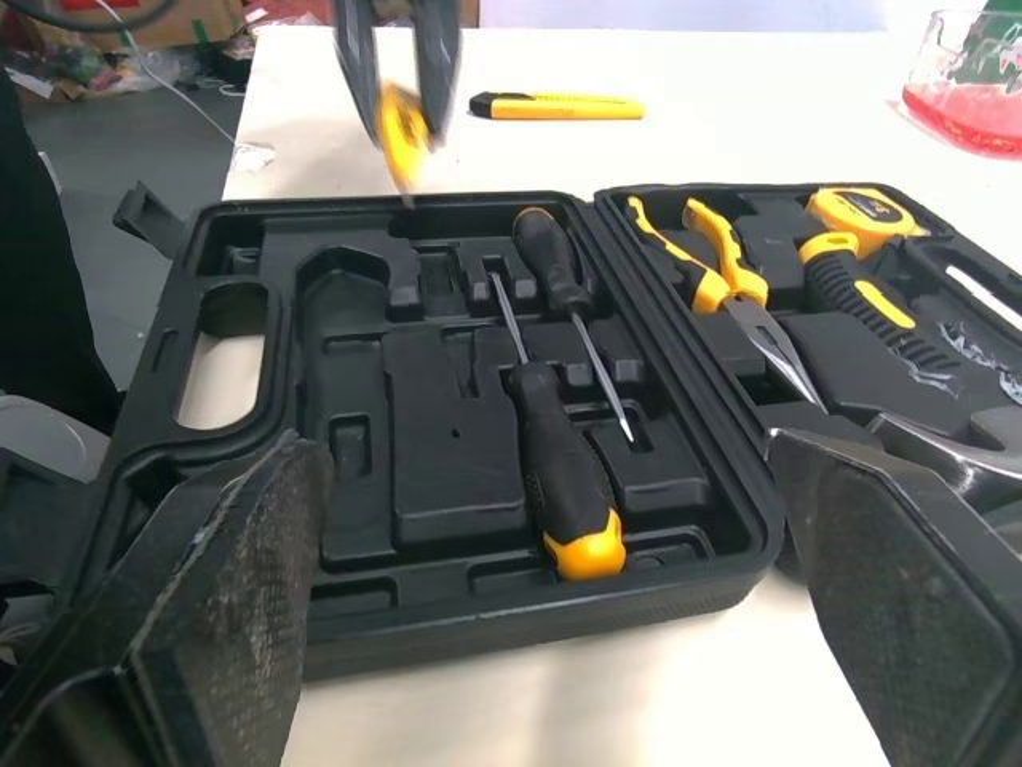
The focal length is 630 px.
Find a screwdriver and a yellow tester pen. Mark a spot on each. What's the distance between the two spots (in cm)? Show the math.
Screwdriver: at (545, 246), depth ~ 29.6 cm
Yellow tester pen: at (487, 104), depth ~ 49.1 cm
Gap in the image plane ~ 16.0 cm
Depth gap = 49.1 - 29.6 = 19.5 cm
Total distance = sqrt(gap in the image plane**2 + depth gap**2) = sqrt(16.0**2 + 19.5**2) = 25.2 cm
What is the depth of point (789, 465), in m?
0.093
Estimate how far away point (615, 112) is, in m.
0.510
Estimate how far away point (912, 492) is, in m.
0.068
